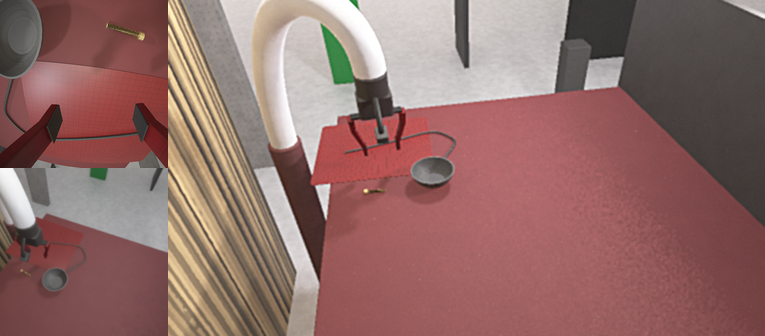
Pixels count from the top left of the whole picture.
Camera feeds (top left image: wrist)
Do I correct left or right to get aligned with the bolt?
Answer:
Right.
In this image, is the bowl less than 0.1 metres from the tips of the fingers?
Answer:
Nope.
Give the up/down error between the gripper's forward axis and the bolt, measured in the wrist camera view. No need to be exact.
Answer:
Up 0.08 metres.
